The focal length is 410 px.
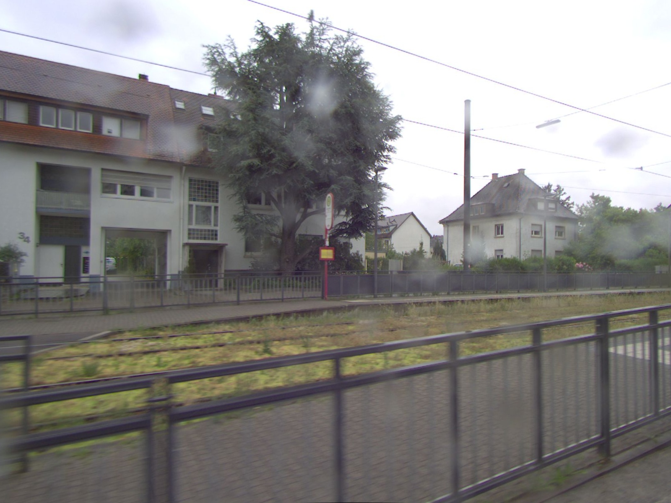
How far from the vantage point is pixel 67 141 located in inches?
794

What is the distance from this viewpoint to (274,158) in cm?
1802

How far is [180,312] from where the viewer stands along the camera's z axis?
35.0ft

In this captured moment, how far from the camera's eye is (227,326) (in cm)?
957

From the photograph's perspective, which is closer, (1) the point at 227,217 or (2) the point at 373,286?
(2) the point at 373,286

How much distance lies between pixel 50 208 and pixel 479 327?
2042 centimetres

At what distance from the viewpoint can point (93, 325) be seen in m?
9.24

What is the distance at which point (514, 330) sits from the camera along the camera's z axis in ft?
29.4

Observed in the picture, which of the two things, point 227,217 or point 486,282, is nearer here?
point 486,282

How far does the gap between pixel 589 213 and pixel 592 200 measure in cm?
305

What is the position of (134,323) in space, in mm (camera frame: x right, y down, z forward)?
(-4358, 1507, 9242)

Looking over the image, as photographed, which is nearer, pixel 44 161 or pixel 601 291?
pixel 601 291

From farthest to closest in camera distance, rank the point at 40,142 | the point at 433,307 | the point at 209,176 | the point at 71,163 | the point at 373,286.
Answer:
the point at 209,176, the point at 71,163, the point at 40,142, the point at 373,286, the point at 433,307

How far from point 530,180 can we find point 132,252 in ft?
150

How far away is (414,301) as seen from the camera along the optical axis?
12.8 meters

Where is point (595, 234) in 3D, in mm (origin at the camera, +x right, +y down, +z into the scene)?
(27216, -1689, 41805)

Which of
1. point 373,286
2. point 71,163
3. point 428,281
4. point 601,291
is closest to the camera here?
point 373,286

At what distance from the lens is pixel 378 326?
927cm

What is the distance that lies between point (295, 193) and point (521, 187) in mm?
37215

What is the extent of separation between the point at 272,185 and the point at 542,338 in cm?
1491

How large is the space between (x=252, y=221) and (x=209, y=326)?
12.1 meters

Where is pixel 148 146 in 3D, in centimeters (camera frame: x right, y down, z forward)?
(-966, -520, 2196)

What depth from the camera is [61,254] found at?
851 inches
